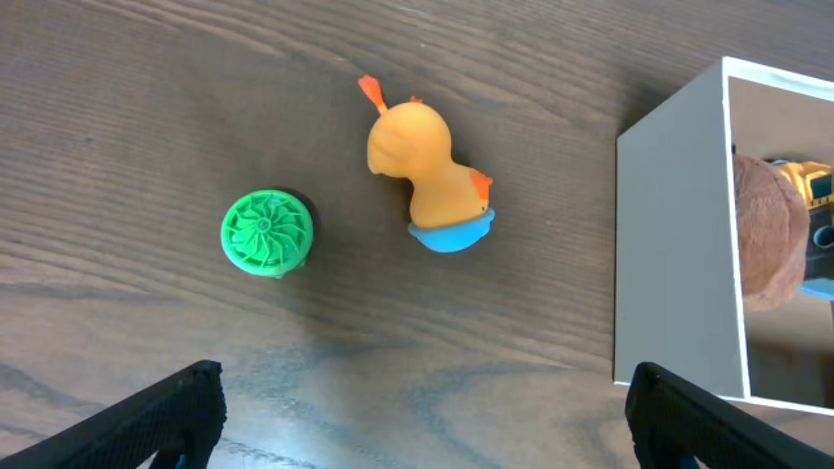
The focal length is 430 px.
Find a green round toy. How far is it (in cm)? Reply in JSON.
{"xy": [267, 220], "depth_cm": 24.5}
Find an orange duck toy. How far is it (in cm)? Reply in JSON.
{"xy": [409, 141], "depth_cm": 25.1}
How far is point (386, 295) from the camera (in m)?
0.274
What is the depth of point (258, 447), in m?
0.241
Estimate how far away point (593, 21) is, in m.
0.359
